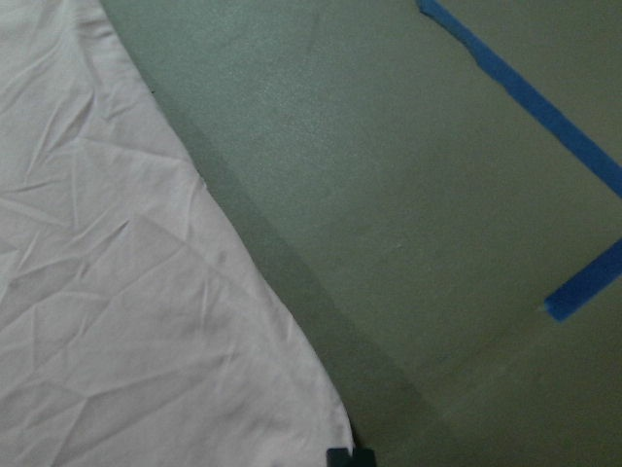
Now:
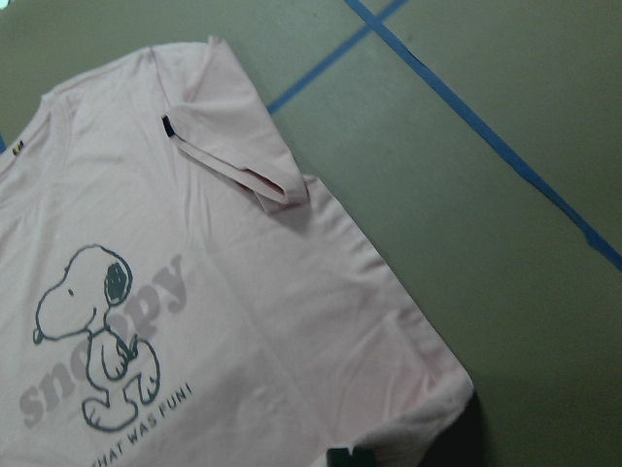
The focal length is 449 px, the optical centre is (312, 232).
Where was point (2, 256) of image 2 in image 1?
out of view
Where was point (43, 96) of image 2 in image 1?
out of view
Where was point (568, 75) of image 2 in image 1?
out of view
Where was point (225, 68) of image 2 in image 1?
out of view
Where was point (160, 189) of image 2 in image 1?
out of view
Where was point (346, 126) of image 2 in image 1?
out of view
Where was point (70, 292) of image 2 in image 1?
out of view
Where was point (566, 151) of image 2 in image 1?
out of view
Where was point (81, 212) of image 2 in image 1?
out of view
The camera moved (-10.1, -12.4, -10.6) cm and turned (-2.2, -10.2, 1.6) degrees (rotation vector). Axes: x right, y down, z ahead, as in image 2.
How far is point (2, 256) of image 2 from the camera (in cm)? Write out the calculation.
Match in image 1: out of view, so can't triangulate
Estimated depth ≈ 47.7 cm
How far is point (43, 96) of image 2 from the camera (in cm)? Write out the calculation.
Match in image 1: out of view, so can't triangulate
Estimated depth ≈ 52.2 cm
